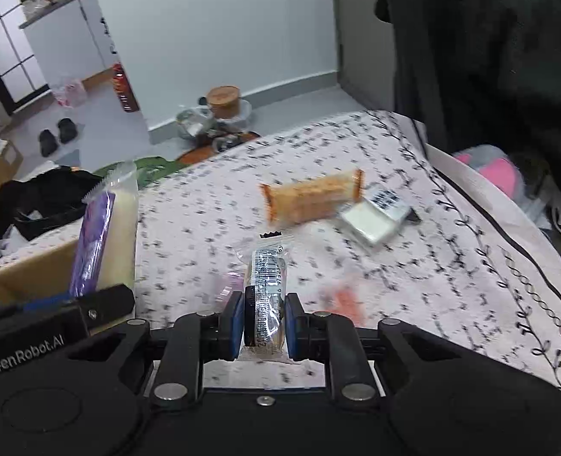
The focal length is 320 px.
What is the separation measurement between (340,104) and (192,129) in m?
0.657

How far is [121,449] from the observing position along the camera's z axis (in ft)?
0.125

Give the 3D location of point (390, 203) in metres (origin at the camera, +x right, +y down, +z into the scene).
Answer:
(0.111, -0.025, 0.312)

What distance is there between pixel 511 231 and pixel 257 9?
4.038ft

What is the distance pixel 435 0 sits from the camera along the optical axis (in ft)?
0.895

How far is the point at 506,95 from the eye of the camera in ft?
0.837

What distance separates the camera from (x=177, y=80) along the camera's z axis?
1.198 metres

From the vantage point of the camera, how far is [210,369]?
10.51 inches

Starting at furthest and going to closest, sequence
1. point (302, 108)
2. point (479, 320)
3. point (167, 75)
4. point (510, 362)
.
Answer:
point (302, 108) → point (167, 75) → point (479, 320) → point (510, 362)

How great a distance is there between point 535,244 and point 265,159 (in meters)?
0.348

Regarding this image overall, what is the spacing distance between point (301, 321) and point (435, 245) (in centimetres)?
24.8

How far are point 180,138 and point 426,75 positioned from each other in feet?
3.860

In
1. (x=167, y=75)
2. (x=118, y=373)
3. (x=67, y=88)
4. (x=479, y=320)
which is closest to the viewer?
(x=118, y=373)

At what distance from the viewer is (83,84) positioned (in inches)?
75.19

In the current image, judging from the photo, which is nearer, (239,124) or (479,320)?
(479,320)

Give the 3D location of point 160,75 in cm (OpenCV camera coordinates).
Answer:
(-49.3, -63.2, 115.3)

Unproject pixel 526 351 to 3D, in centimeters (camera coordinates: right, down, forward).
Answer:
(22.0, 11.0, 20.7)

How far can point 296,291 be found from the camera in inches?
11.99

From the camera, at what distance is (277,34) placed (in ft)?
3.875

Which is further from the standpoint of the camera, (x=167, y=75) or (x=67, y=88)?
(x=67, y=88)

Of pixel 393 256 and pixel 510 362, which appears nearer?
pixel 510 362

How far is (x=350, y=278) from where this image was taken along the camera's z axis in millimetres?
296

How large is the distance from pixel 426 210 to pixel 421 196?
19 millimetres
